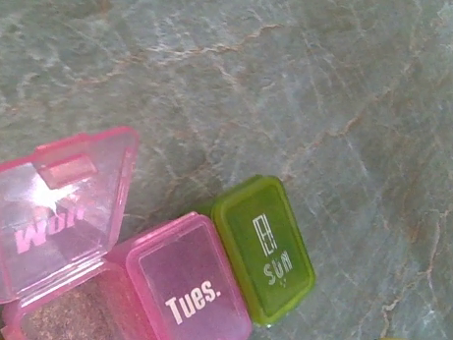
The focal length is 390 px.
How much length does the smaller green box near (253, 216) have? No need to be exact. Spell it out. forty-two millimetres
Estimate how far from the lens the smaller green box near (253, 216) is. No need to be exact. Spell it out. one hundred fourteen millimetres
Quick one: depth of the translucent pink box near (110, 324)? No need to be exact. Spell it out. ninety millimetres
